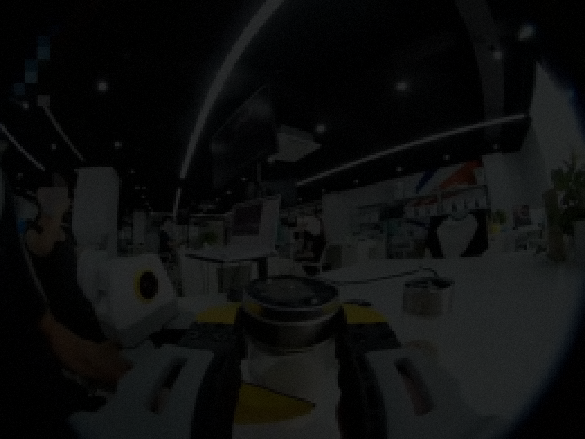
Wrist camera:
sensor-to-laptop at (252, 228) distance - 0.87 meters
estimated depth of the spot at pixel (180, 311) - 0.15 meters
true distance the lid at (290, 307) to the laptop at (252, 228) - 0.81 meters
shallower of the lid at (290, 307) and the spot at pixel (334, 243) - the lid at (290, 307)
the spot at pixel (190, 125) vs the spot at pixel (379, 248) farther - the spot at pixel (379, 248)
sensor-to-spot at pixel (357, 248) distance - 3.29 meters
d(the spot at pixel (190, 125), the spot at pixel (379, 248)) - 4.38 meters
